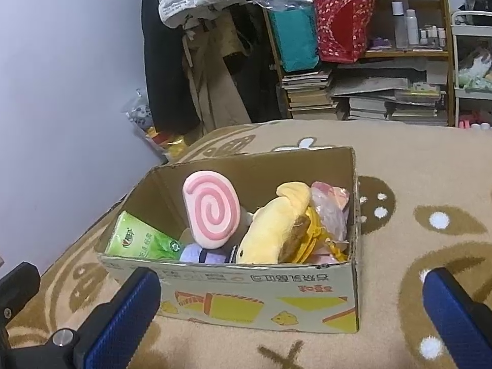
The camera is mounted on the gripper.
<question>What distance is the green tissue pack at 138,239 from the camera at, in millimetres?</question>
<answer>Depth: 277 mm.</answer>
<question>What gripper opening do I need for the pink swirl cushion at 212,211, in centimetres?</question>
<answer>Something like 5.6 cm.</answer>
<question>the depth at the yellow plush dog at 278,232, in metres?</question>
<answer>About 0.250 m from the camera.</answer>
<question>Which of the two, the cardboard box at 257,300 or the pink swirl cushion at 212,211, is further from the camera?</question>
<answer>That would be the pink swirl cushion.</answer>
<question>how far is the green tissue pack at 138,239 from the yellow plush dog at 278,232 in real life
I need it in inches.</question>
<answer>It comes to 5.6 in.</answer>
